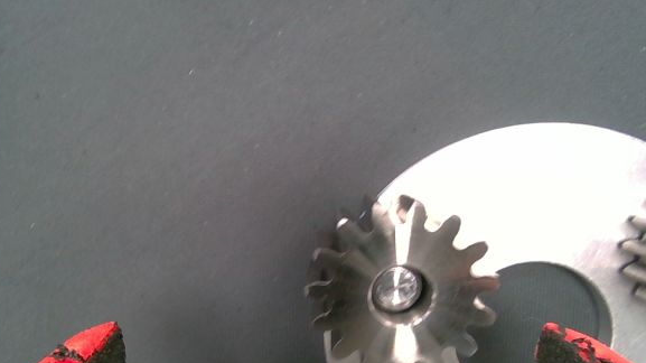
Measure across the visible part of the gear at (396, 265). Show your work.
True size ≈ 4.1 cm
Endpoints: (381, 204), (420, 359)
Size in pixels = sqrt((420 - 381)^2 + (359 - 204)^2) = 160 px
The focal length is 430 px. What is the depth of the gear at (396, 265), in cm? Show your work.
Depth = focal length * true size / size in pixels = 430 * 4.1 / 160 = 11.0 cm
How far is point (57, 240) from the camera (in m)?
0.152
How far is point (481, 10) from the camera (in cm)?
13.0
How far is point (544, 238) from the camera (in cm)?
12.9
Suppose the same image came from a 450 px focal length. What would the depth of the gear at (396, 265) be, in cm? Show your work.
Depth = focal length * true size / size in pixels = 450 * 4.1 / 160 = 11.5 cm
